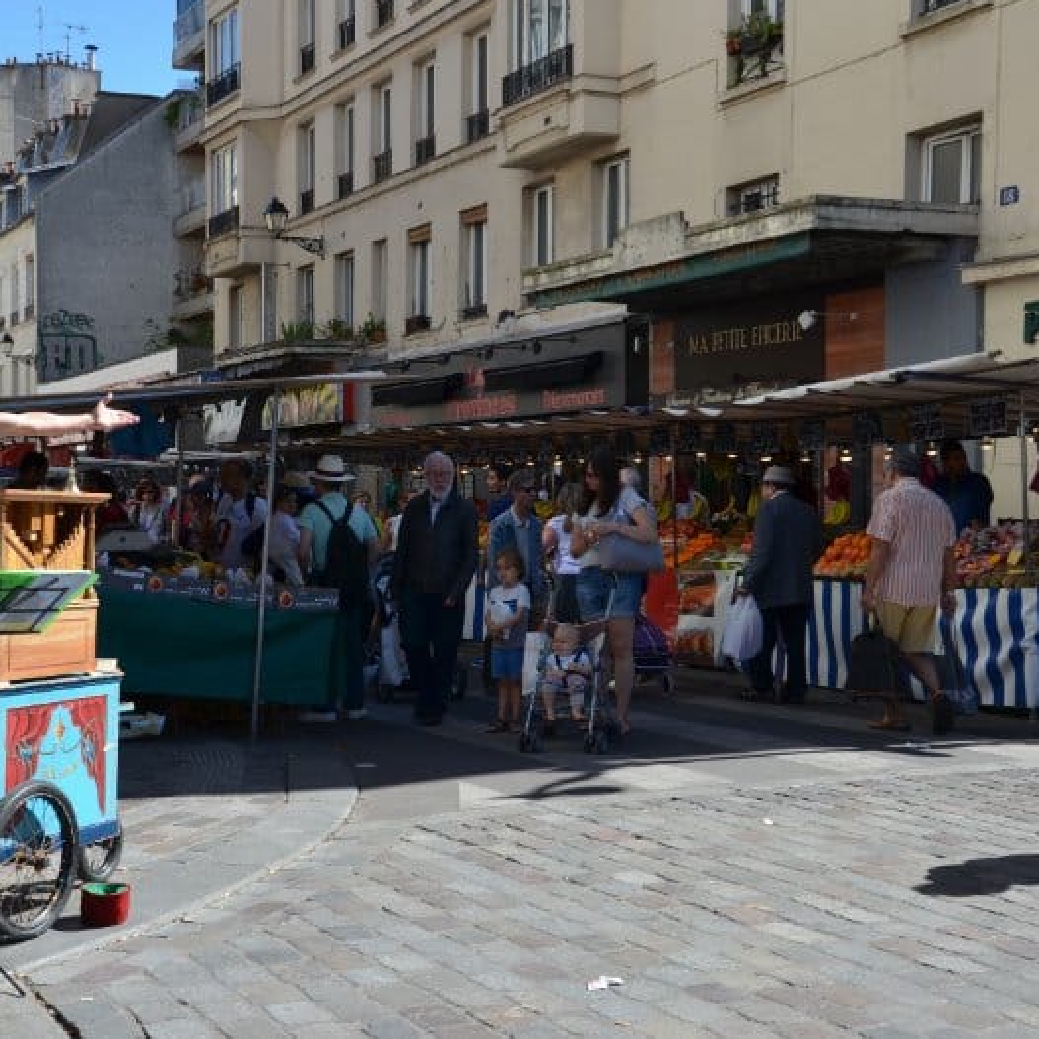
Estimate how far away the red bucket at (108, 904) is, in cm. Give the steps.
Edge pixels: (79, 904), (131, 904)
Real size ~ 18.0 cm
Size in pixels = 131 - 79 = 52 px
Focal length ~ 1700 px
Distance from the camera = focal length * real size / size in pixels = 1700 * 18.0 / 52 = 588.5 cm
